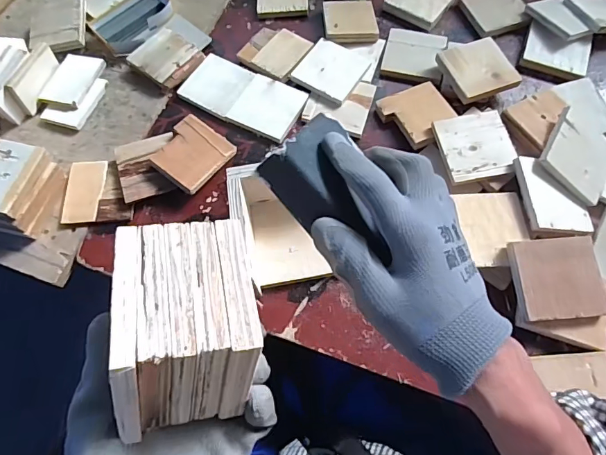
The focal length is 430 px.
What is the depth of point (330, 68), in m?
0.629
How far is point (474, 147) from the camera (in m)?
0.541
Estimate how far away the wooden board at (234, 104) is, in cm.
63.5
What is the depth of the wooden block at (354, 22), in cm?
67.8
